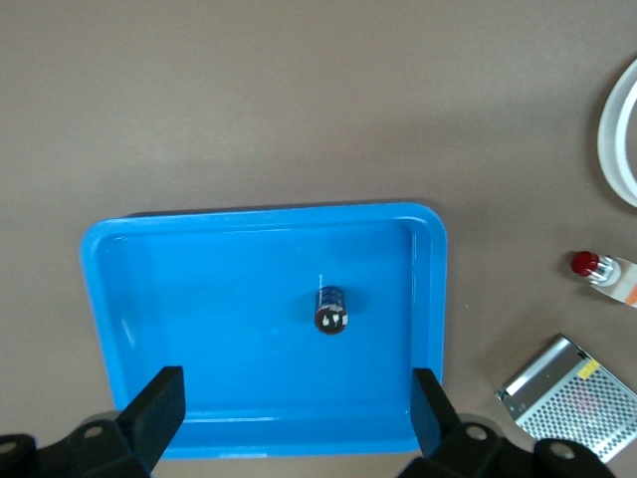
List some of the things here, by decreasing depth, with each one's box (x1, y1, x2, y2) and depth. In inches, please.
blue plastic tray: [81, 203, 446, 458], 15.6 in
metal power supply: [497, 336, 637, 462], 14.8 in
white bottle with red tip: [571, 251, 637, 308], 13.9 in
black capacitor: [315, 286, 348, 335], 13.2 in
white plastic ring: [597, 61, 637, 207], 13.0 in

